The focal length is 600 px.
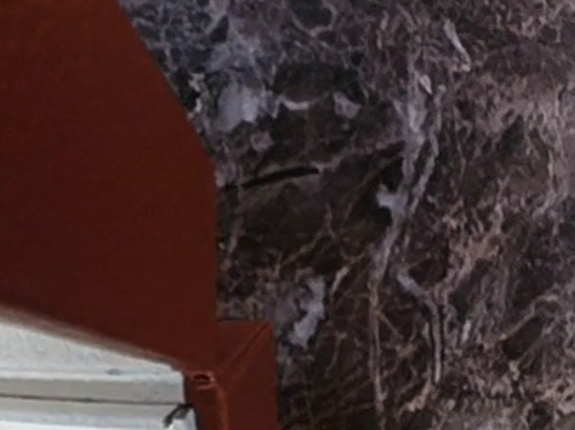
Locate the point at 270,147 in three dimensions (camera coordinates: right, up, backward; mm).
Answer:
(-4, 15, -134)

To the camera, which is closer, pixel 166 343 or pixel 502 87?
pixel 166 343

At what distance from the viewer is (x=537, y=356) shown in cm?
12.6

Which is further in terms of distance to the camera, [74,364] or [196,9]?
[196,9]

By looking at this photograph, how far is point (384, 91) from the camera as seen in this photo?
13.2 cm

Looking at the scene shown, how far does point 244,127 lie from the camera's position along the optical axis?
0.135m

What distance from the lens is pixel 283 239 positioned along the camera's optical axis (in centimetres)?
13.3

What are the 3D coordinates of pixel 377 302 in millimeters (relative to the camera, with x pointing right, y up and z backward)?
(20, -19, -130)

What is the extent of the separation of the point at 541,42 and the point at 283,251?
3.09 inches

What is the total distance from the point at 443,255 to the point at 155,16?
0.088 m

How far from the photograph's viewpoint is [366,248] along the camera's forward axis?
13.1 centimetres

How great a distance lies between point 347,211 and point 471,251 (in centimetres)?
2.9

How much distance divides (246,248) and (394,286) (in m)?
0.034

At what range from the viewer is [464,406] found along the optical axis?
127mm

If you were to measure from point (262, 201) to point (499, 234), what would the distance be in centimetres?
5.4

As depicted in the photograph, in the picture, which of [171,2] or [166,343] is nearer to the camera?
[166,343]

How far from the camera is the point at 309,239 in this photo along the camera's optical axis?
132mm

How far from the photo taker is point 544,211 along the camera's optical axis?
128mm

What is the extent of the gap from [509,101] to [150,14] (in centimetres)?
8.8

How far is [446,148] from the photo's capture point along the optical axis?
13.0 centimetres

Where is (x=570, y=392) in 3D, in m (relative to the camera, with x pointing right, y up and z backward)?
(0.066, -0.041, -0.125)
